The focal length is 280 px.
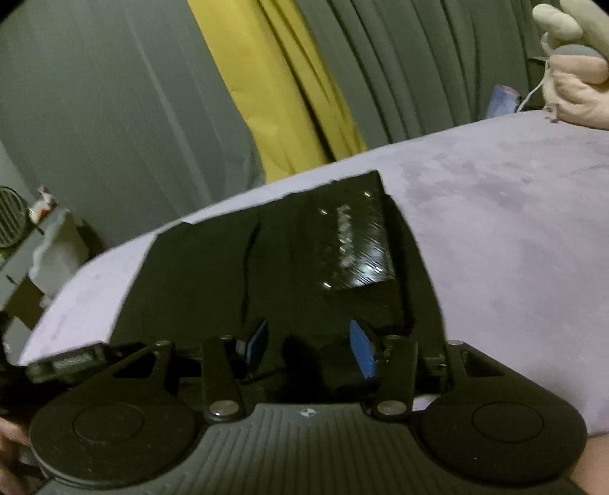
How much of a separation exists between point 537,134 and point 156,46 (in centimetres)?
120.9

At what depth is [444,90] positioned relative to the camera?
2.884ft

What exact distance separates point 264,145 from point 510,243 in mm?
893

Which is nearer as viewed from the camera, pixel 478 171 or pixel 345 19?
pixel 478 171

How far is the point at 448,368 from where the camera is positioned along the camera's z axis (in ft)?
0.239

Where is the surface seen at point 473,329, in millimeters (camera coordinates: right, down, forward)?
(115, 49, 172)

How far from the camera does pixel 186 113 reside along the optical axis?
90.4 centimetres

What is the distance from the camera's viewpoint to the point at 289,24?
0.730m

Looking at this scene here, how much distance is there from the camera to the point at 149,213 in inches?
48.65

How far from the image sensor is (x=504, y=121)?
1.198 ft

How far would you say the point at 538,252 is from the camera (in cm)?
18.8

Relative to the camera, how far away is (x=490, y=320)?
172 mm

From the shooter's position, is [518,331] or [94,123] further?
[94,123]

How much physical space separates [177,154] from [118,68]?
0.512 meters

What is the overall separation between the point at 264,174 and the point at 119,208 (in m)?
0.872

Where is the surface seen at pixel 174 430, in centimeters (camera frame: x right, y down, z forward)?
(-2.8, 3.6, 4.6)
